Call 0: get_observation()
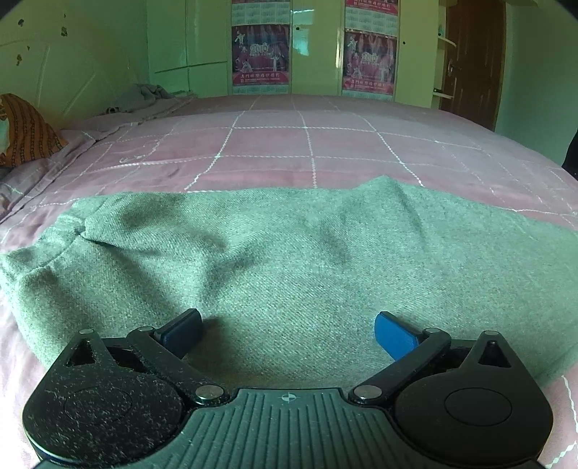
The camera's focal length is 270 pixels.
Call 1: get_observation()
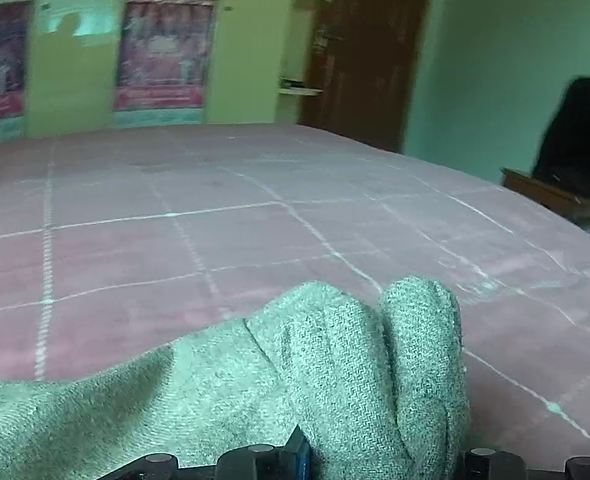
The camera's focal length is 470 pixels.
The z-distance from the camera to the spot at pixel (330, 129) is 99.5 inches.
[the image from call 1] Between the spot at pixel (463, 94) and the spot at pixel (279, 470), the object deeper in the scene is the spot at pixel (463, 94).
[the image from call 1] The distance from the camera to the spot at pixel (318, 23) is 88.2 inches.
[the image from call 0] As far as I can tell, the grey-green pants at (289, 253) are 7.0 inches from the camera.
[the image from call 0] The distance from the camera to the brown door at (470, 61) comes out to 61.6 inches.
